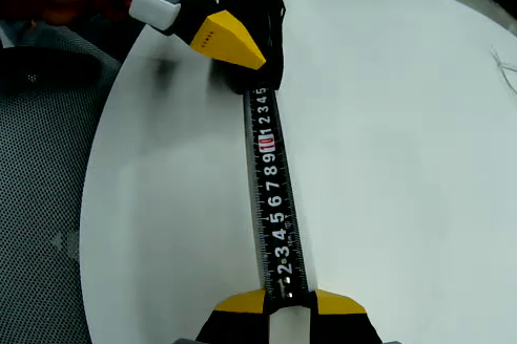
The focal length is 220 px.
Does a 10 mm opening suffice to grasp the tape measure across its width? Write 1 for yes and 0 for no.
0
